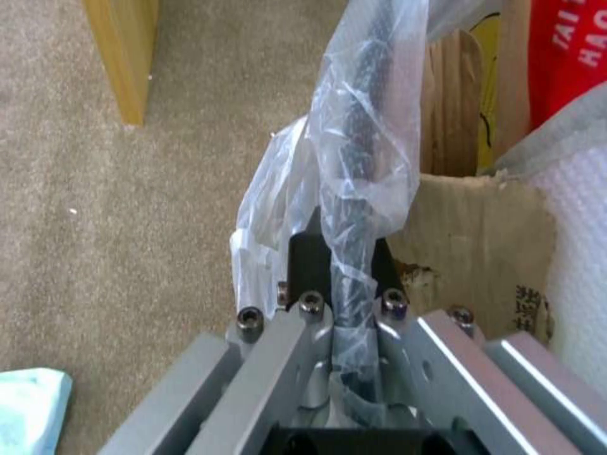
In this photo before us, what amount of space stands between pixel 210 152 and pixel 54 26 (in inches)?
10.83

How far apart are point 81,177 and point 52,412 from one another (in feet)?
0.677

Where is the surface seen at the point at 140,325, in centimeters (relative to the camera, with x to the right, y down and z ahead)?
(-18.3, 8.2, 34.2)

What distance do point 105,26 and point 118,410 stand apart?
0.300 meters

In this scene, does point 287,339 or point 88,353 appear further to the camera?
point 88,353

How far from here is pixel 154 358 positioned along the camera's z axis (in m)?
0.335

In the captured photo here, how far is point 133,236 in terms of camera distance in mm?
372

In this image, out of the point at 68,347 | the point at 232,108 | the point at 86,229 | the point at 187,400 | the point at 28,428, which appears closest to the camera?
the point at 187,400

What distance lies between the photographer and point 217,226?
0.396 metres

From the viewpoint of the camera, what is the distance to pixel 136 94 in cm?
39.6

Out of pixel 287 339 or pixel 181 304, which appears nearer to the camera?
pixel 287 339

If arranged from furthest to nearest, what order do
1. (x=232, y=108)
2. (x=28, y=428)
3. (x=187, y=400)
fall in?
(x=232, y=108), (x=28, y=428), (x=187, y=400)

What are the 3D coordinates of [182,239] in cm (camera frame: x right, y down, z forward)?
(-15.0, 1.1, 38.2)

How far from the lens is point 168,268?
0.368 m

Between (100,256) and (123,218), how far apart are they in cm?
4.2

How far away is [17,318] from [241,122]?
312mm

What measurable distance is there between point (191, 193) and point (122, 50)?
14.2 centimetres

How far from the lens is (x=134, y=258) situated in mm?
364

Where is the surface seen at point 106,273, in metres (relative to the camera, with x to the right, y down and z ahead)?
(-0.227, 0.039, 0.353)

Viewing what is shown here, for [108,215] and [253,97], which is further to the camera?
[253,97]

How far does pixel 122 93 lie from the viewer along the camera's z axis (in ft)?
1.257

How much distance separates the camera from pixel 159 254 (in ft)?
1.218

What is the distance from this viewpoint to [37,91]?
0.409 meters
